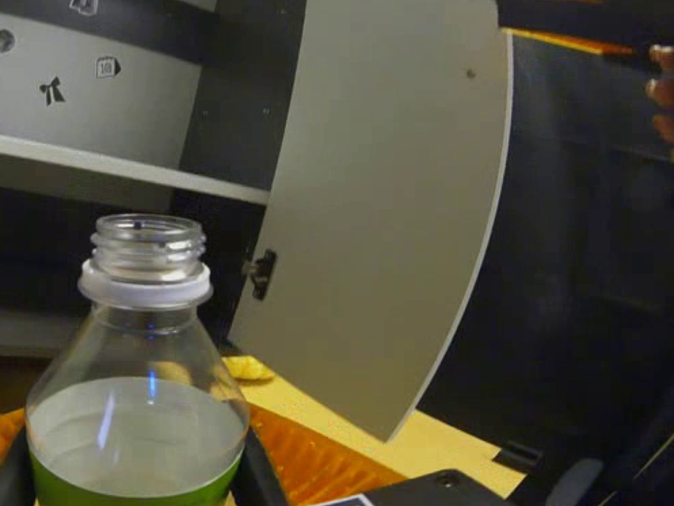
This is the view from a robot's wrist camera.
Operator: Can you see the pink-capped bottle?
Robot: nope
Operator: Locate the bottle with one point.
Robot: (137, 442)
